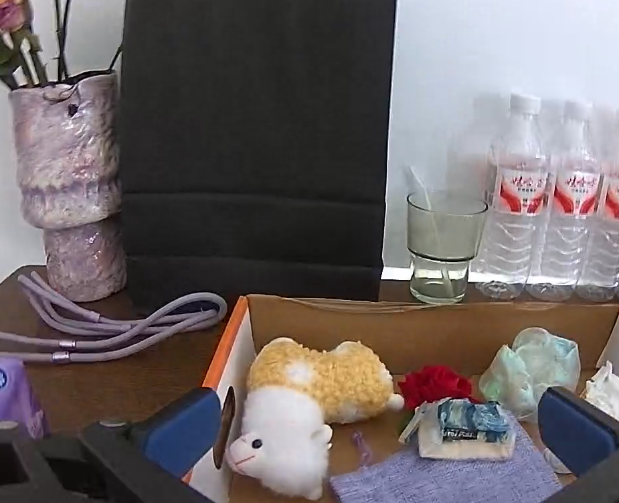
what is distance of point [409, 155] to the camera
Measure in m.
Somewhere near 0.532 m.
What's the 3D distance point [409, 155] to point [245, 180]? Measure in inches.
It's about 7.5 in.
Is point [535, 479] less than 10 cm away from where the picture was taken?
no
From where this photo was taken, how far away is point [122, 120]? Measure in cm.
Somewhere near 43.7 cm.
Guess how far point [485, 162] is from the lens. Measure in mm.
That's 517 mm.
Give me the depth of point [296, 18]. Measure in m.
Depth: 0.392 m.
